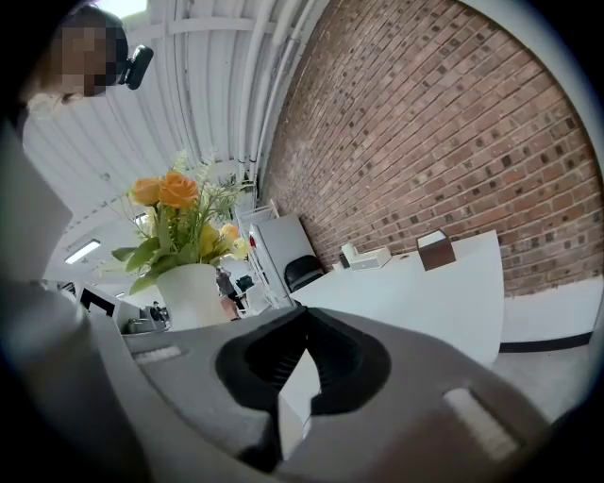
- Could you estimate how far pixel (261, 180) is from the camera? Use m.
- 2.63 m.
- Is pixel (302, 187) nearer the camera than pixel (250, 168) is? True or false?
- True.
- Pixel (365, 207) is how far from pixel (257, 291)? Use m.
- 2.38 m.
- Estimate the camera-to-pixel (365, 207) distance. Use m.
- 0.95 m.
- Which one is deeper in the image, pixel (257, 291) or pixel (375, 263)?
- Pixel (257, 291).
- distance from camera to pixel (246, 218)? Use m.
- 2.13 m.
